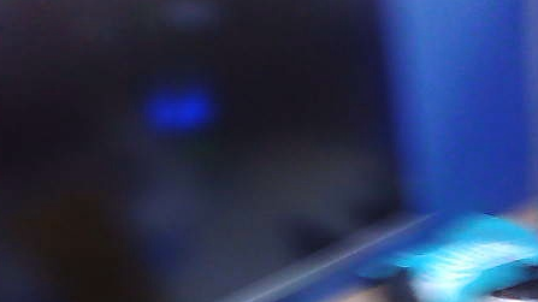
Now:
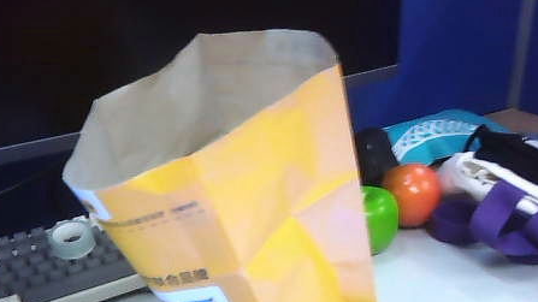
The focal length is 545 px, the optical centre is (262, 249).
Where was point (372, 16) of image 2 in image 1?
[386, 174]
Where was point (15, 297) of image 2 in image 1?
out of view
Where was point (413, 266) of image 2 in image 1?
out of view
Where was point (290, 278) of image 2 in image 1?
out of view
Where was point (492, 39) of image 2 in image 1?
[520, 135]
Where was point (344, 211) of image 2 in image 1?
out of view
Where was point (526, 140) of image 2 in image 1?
out of view
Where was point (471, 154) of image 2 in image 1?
out of view
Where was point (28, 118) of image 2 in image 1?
out of view
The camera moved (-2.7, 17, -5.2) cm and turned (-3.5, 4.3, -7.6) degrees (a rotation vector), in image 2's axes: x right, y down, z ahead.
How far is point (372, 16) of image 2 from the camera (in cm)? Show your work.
Match in image 1: (386, 174)
Lens distortion: small
Without the rotation = (386, 174) rotated by (3.5, -4.3, 7.6) degrees = (356, 156)
Disparity in y = 156 - 16 = 140 px
Pixels from centre = 156 - 249 = -93 px
Depth = (focal length * move down - pixels from centre * move ahead) / disparity = (545 * 17 - (-93) * (-5.2)) / 140 = (9265 - 483.6) / 140 = 8781.4 / 140 = 62.7 cm
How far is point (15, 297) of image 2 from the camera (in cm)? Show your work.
Match in image 1: out of view, so can't triangulate
Depth: about 55.6 cm
